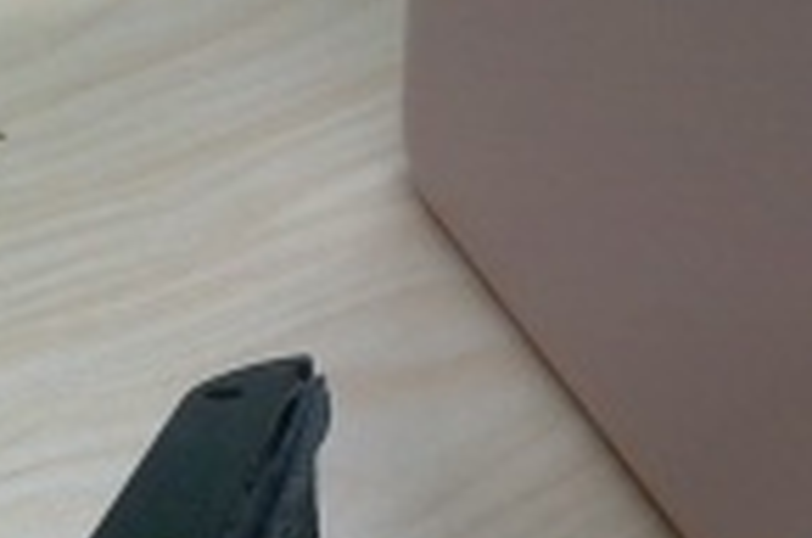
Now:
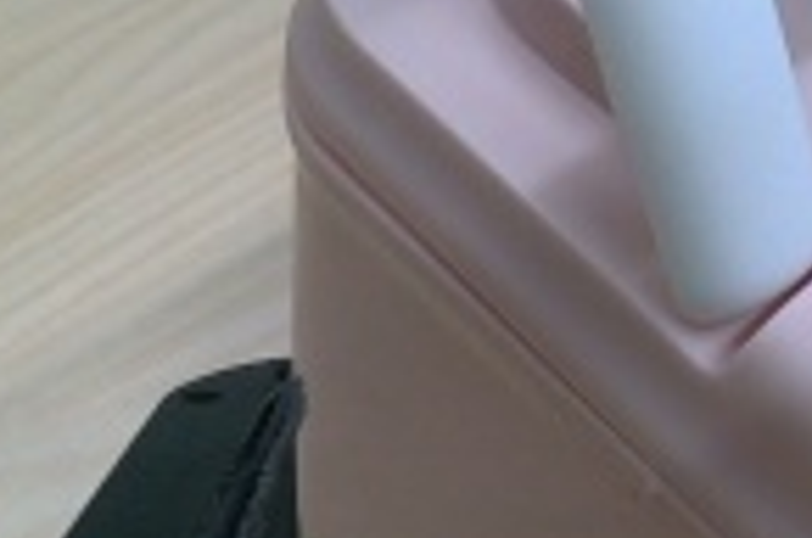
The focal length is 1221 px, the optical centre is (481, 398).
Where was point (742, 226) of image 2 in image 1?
out of view
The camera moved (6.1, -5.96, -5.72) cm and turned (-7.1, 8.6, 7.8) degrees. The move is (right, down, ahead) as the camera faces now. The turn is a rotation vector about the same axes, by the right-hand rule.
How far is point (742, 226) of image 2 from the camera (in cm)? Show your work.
In image 1: out of view, so can't triangulate
Depth by eye ≈ 12.4 cm
